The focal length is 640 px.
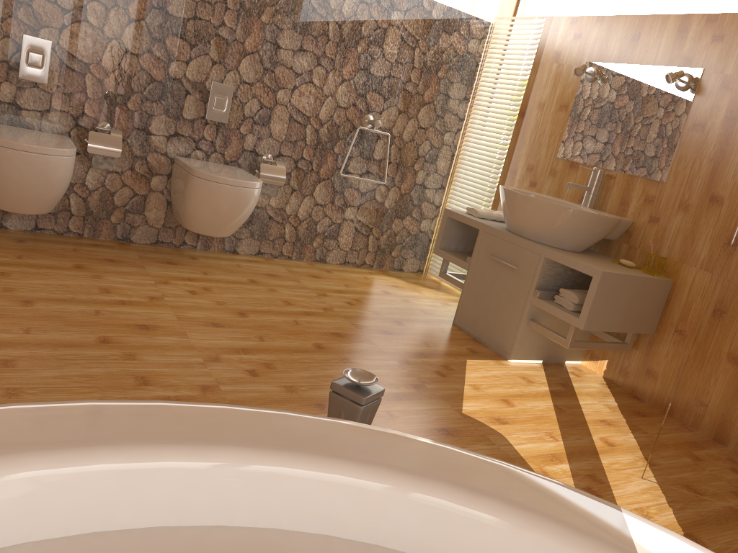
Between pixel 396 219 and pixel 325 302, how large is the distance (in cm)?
116

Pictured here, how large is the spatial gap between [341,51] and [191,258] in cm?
145

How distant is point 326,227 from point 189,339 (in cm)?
174

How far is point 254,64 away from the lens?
3.45 meters

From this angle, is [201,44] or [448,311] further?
[448,311]

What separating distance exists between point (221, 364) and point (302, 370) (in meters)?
0.30

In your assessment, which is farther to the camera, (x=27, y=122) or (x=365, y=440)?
(x=27, y=122)

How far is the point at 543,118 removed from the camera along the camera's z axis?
368 centimetres

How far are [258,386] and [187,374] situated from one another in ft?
0.78

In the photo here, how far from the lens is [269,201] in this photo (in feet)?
12.3

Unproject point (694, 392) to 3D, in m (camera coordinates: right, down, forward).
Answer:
(1.03, 0.37, 2.03)

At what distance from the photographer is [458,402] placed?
2.42 metres

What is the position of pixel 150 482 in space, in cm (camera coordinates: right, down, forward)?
(-14, 14, 42)

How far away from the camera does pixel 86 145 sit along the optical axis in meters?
3.19

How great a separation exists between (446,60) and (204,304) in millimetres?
2264

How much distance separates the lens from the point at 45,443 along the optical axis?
40 centimetres

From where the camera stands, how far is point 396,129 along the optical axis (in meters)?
4.00

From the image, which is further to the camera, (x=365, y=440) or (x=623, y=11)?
(x=623, y=11)

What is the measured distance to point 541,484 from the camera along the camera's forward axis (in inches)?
19.8

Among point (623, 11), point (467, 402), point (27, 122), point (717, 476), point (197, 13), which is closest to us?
point (717, 476)

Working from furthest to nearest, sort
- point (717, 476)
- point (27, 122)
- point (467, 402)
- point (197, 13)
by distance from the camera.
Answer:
point (197, 13) > point (27, 122) > point (467, 402) > point (717, 476)

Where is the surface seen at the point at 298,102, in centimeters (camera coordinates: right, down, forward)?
(-40, -99, 364)

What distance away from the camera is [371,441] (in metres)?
0.50
